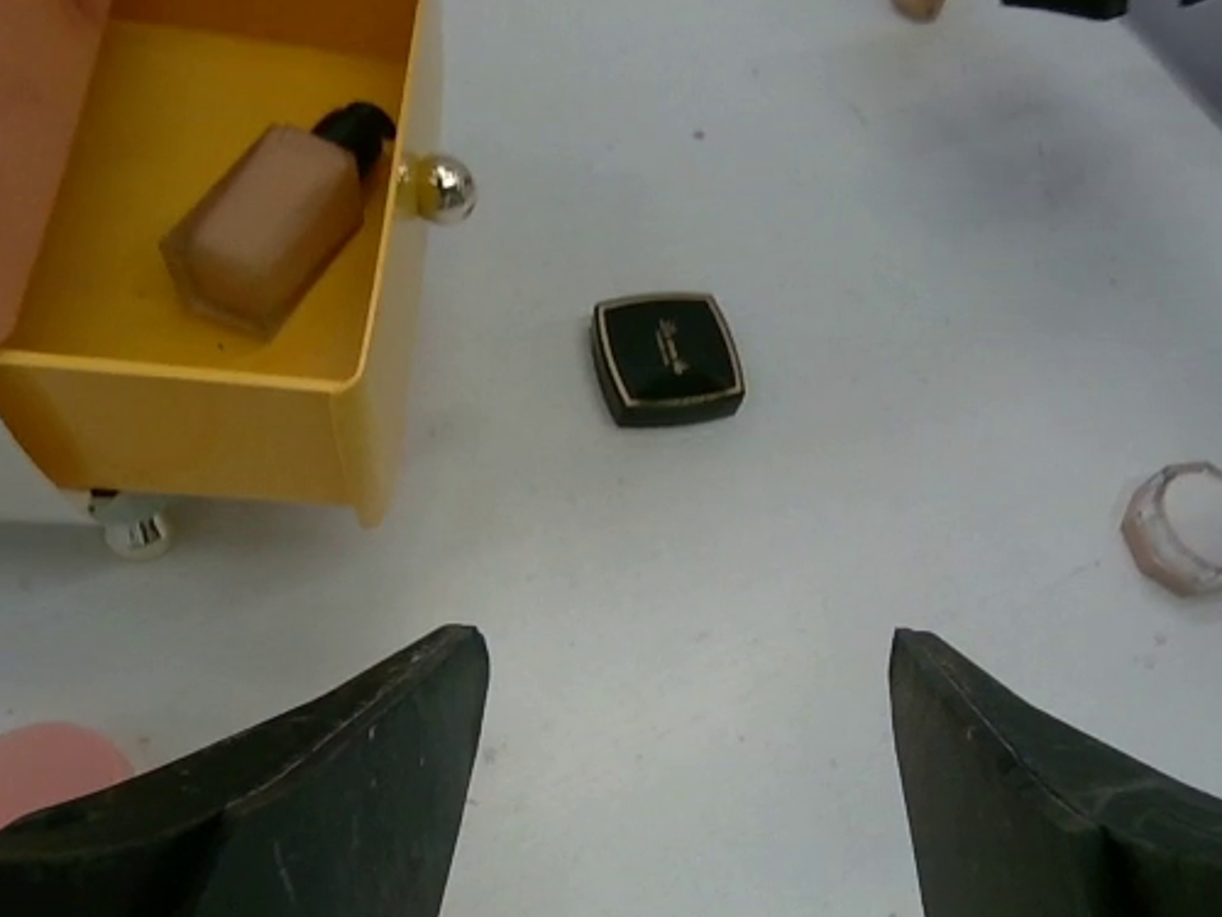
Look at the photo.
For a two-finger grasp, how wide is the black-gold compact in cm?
7.1 cm

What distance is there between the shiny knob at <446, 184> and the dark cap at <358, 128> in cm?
5.1 cm

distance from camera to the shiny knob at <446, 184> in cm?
31.7 cm

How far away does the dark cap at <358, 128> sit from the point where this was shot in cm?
33.7 cm

